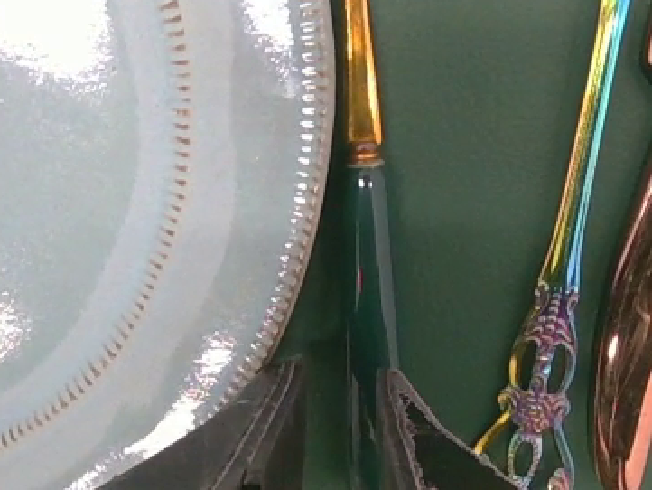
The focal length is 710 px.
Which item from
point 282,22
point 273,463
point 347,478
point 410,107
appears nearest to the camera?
point 273,463

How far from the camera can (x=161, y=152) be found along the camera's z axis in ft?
0.461

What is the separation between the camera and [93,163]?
0.477ft

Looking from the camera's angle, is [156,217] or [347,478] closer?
[156,217]

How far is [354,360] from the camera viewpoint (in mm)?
159

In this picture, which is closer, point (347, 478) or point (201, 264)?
point (201, 264)

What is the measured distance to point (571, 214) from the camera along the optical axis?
0.503ft

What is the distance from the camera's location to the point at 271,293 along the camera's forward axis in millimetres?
140

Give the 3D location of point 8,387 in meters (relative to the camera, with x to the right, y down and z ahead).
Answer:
(-0.070, 0.031, 0.156)

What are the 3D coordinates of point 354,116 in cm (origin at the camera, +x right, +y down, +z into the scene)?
(0.6, -2.6, 14.9)

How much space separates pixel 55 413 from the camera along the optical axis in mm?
153

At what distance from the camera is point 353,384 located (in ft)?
0.529

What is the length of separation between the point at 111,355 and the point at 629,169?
11.9 centimetres

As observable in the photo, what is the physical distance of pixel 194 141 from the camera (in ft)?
0.452

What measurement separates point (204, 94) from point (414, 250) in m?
0.056

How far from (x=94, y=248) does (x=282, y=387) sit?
0.172 feet

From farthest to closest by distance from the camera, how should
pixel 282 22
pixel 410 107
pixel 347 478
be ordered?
1. pixel 347 478
2. pixel 410 107
3. pixel 282 22

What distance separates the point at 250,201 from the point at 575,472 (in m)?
0.106

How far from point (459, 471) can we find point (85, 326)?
9.4 cm

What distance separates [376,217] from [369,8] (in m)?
0.043

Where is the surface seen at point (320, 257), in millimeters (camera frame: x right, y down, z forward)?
(-1, 3, 158)

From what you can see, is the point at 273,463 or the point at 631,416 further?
the point at 631,416

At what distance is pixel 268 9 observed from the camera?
12.9 cm
